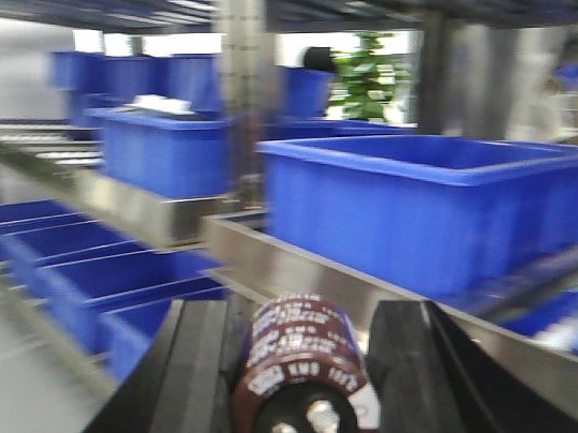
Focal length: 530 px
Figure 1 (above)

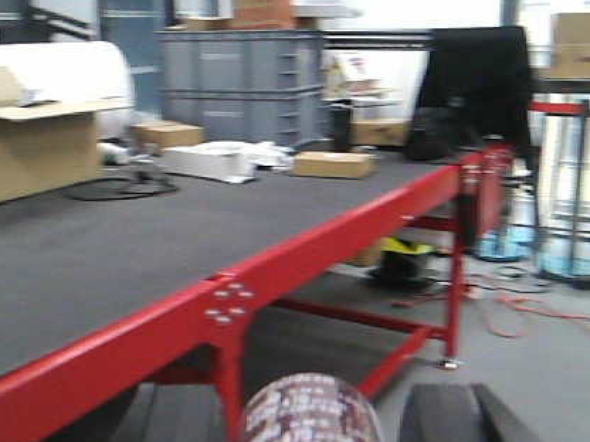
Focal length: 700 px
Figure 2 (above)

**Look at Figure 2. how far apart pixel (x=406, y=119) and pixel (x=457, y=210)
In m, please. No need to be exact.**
Around 0.38 meters

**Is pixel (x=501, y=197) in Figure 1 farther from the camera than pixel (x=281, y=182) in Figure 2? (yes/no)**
No

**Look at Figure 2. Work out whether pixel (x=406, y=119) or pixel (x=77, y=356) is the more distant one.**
Pixel (x=406, y=119)

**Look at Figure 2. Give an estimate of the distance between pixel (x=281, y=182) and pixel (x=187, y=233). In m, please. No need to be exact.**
Around 0.52 meters

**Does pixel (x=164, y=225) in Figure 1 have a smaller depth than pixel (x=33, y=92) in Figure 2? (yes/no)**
Yes

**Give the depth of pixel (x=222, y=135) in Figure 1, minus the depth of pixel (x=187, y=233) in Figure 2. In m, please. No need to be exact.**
-0.48 meters

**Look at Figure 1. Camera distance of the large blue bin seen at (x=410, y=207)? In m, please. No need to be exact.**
Around 0.67 meters

